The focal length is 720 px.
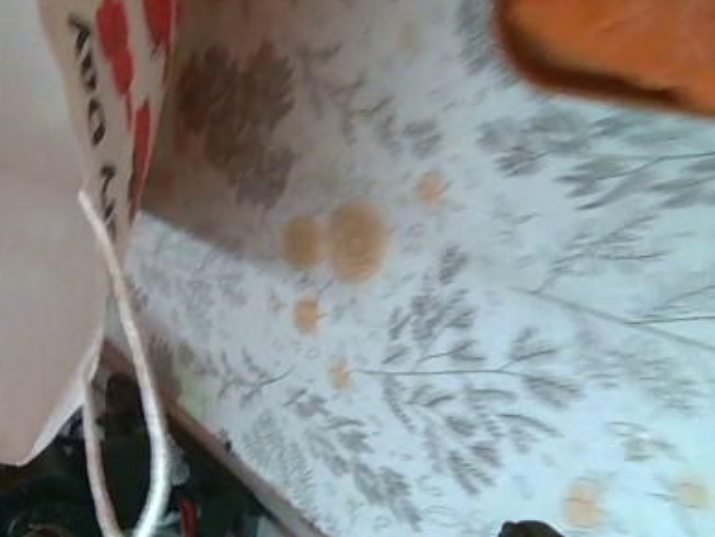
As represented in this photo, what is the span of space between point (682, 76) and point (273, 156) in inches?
9.14

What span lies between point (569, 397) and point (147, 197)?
341 mm

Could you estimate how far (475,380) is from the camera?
305 millimetres

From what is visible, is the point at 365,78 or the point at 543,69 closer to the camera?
the point at 543,69

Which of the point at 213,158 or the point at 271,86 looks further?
the point at 213,158

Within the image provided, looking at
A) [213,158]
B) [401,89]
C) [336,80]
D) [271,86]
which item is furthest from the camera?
[213,158]

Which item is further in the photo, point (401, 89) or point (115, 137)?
point (401, 89)

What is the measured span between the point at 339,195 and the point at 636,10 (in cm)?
18.0

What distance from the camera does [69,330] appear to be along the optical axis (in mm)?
274

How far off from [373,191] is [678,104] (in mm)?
144

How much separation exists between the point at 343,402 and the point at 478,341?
0.305 ft

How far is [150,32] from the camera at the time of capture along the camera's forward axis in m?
0.316

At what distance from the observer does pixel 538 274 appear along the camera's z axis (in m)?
0.281

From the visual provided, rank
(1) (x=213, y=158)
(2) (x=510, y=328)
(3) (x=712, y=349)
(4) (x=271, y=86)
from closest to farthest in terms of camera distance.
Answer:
(3) (x=712, y=349), (2) (x=510, y=328), (4) (x=271, y=86), (1) (x=213, y=158)

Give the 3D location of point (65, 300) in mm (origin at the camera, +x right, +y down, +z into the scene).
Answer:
(-117, 13, 279)

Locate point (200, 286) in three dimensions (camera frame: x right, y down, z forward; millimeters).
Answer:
(-102, 11, 461)

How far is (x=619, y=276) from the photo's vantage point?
258mm

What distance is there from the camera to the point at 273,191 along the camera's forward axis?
1.309ft

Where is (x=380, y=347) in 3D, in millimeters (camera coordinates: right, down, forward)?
(10, 38, 344)

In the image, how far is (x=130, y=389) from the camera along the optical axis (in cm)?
53.3

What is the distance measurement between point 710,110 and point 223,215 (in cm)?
28.4

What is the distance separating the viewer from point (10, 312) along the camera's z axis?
285mm

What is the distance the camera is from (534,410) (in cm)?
28.5
